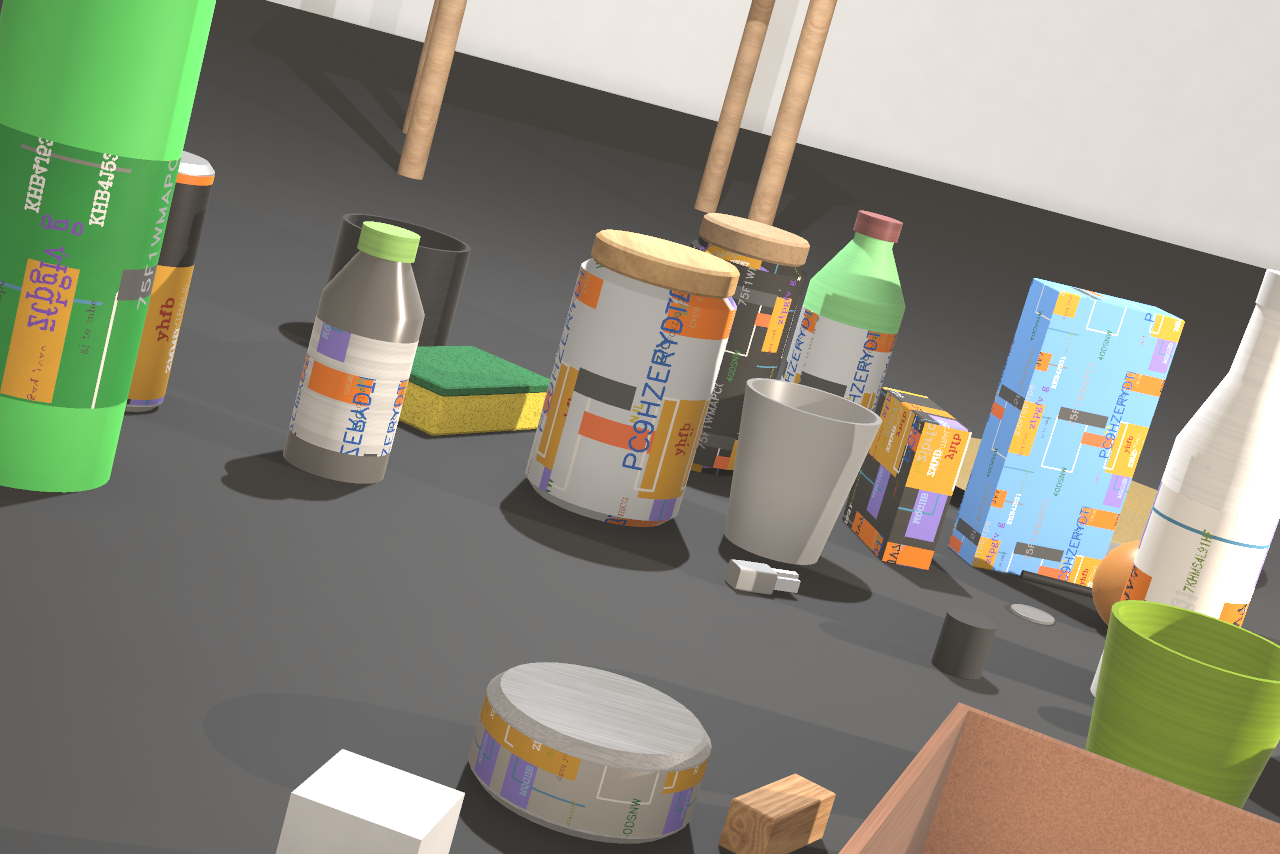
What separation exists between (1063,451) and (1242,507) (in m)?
0.237

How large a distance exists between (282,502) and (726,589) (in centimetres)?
23.1

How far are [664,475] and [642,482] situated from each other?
14mm

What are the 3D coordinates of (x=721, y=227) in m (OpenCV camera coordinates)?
(0.050, -0.122, 1.269)

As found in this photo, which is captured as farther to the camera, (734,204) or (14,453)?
(734,204)

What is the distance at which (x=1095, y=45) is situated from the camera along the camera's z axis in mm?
4236

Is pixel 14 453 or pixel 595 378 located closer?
pixel 14 453

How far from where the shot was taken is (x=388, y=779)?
63.4cm

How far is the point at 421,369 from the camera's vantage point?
4.020ft

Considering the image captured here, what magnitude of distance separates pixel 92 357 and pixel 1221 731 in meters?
0.506

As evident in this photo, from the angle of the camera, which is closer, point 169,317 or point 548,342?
point 169,317

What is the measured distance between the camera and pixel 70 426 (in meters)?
0.927

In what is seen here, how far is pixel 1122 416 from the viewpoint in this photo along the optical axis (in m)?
1.250

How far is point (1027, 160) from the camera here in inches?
168.62

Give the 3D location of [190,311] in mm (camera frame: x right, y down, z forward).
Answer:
(-290, -75, 1344)

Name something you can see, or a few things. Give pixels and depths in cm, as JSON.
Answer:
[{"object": "coin", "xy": [1032, 614], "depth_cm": 117.7}, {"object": "bottle", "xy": [359, 361], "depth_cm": 105.4}]

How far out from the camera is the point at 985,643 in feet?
3.380

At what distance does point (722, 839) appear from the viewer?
29.74 inches
